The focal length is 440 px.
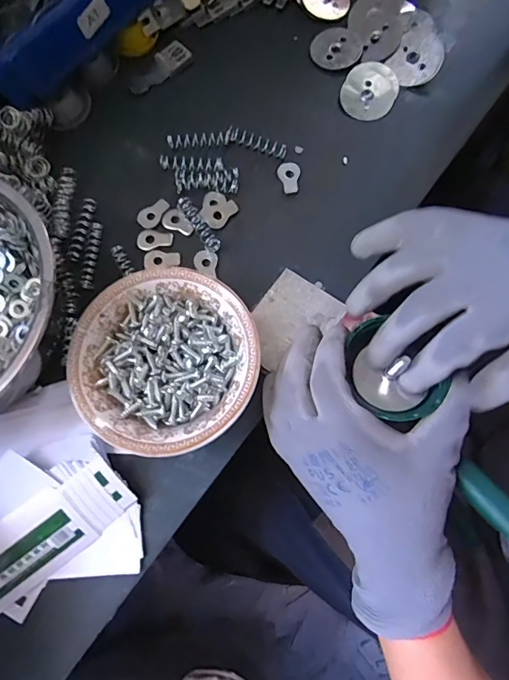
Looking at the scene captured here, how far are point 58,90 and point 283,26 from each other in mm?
215

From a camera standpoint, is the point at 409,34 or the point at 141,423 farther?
the point at 409,34

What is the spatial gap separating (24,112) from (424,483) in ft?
1.297

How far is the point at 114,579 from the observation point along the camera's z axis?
0.951 ft

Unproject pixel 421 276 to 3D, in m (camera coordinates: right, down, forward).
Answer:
(0.093, -0.035, 0.245)

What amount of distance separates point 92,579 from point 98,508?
0.046m

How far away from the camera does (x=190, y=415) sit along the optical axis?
296 mm

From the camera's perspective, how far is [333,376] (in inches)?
10.01

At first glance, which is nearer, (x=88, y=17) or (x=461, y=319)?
(x=461, y=319)

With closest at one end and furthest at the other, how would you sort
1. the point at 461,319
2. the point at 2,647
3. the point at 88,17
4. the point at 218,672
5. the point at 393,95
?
the point at 461,319
the point at 2,647
the point at 88,17
the point at 393,95
the point at 218,672

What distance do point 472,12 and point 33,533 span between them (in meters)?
0.558

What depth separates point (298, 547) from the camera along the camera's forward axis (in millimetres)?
395

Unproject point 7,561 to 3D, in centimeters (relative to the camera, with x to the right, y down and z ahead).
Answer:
(-15.8, 14.2, 28.3)

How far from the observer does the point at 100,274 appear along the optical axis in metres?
0.348

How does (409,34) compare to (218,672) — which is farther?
(218,672)

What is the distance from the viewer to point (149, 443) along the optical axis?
27.2 cm

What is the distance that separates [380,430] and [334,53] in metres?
0.344

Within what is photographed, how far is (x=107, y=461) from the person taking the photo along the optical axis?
0.966ft

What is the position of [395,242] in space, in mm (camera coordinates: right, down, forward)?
(82, -56, 256)

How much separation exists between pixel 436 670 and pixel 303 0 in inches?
20.94

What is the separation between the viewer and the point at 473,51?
40.2 cm

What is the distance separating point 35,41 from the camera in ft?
1.082

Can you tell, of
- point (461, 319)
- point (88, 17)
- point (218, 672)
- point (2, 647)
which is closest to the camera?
point (461, 319)
